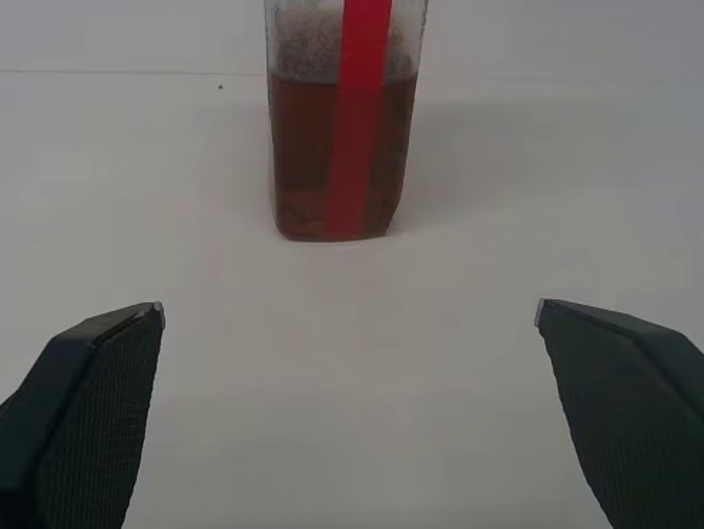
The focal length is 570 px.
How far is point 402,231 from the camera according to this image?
0.196m

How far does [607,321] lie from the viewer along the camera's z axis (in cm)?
8.6

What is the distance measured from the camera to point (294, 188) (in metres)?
0.176

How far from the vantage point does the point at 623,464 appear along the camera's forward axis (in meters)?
0.079

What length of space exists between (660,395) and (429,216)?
13.5 centimetres

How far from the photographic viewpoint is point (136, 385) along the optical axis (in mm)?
85

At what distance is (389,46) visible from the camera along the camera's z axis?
0.150 metres

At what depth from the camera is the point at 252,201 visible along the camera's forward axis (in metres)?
0.203

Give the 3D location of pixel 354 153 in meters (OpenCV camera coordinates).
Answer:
(0.001, -0.033, 0.168)

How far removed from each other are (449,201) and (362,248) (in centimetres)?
4.1

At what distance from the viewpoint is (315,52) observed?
0.150 meters

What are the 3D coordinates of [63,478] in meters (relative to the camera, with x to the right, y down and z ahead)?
(-0.033, 0.024, 0.061)

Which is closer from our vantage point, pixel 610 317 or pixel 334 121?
pixel 610 317

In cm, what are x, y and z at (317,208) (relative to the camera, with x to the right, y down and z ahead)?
(-1.1, -1.8, 18.0)

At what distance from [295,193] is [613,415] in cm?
11.8

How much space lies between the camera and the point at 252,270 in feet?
0.590

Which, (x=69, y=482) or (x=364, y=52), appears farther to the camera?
(x=364, y=52)

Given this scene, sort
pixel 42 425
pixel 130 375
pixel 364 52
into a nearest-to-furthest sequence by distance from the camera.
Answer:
1. pixel 42 425
2. pixel 130 375
3. pixel 364 52

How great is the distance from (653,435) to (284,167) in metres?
0.126

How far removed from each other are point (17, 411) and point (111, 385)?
14mm

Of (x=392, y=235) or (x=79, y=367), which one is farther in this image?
(x=392, y=235)

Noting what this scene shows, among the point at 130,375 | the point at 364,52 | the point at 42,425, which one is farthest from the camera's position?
the point at 364,52

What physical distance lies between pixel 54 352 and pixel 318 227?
0.395 feet
